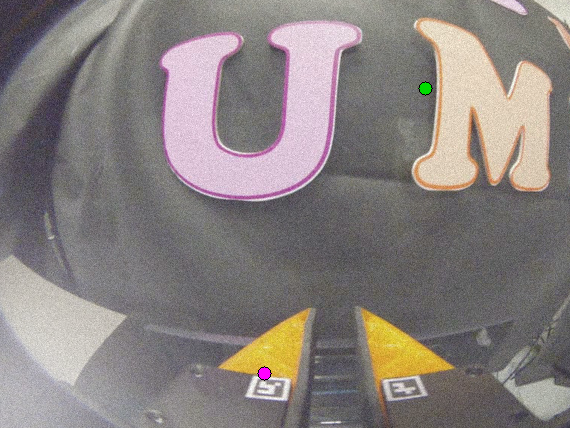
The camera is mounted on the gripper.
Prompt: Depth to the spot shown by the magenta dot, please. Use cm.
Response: 7.8 centimetres or so.

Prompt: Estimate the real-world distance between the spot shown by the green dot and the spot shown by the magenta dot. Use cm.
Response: Around 35.8 centimetres, point to point.

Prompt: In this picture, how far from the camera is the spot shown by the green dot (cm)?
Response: Somewhere near 24.3 centimetres.

